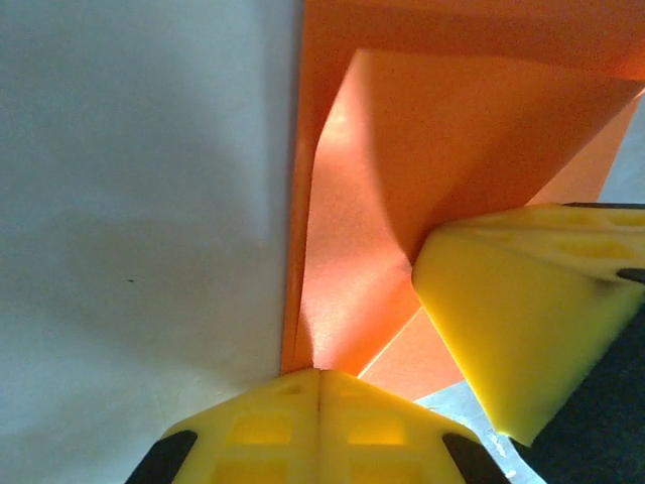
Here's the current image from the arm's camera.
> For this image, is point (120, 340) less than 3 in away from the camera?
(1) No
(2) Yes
(2)
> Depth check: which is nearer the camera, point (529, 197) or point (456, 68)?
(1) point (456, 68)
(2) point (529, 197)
(1)
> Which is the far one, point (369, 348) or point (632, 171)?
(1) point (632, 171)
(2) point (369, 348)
(1)
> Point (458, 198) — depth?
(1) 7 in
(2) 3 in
(2)
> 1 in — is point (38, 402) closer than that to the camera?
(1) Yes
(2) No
(2)
